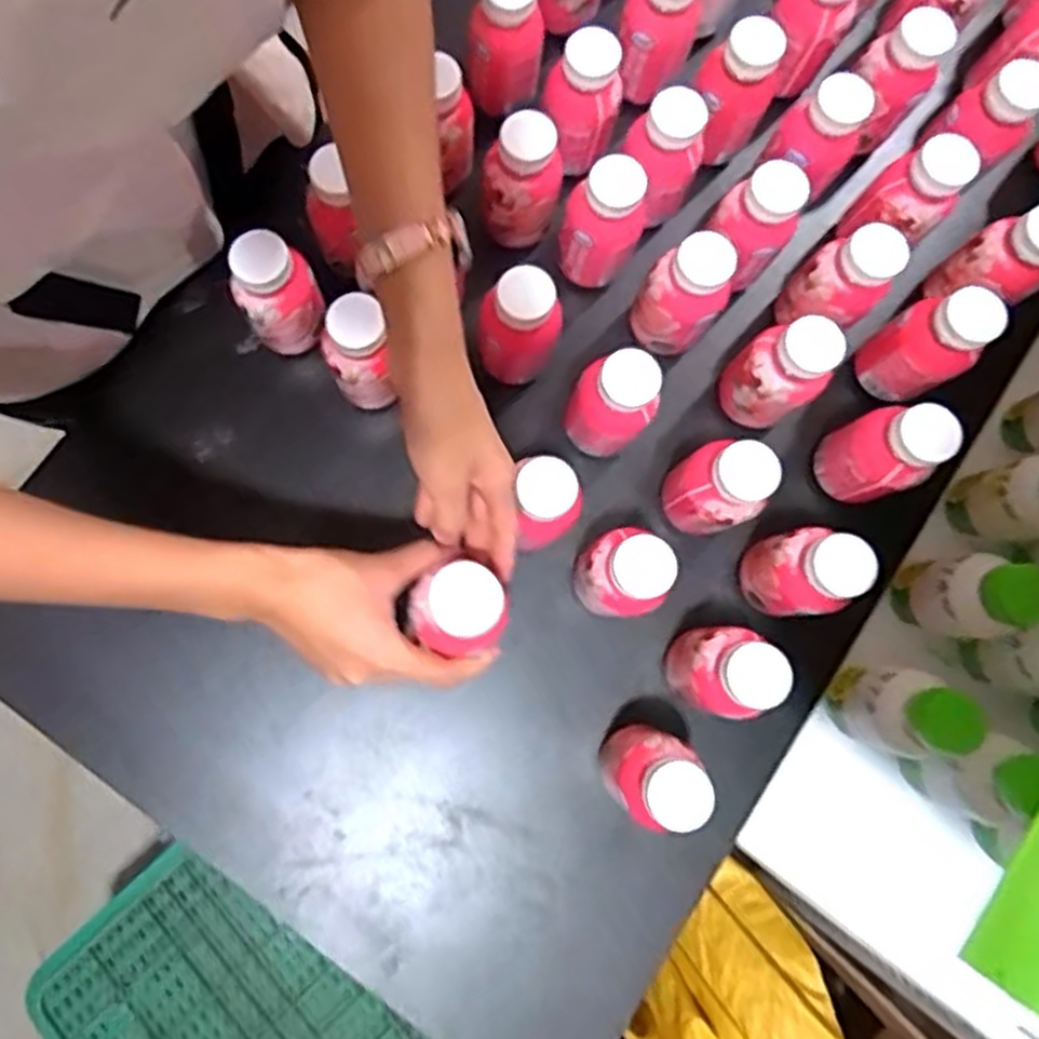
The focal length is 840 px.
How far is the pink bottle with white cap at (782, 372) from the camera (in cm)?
60.7
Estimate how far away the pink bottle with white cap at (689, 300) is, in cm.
61.7
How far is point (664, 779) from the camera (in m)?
0.538
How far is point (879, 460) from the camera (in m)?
0.568
